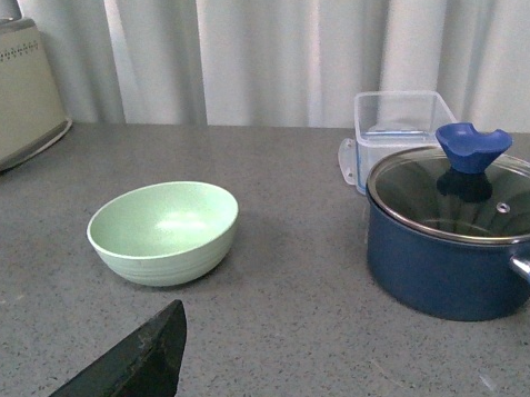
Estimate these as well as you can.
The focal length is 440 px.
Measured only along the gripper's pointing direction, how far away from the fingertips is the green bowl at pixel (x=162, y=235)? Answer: approx. 0.311 meters
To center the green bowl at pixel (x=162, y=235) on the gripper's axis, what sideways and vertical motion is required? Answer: left 0.176 meters and down 0.181 meters
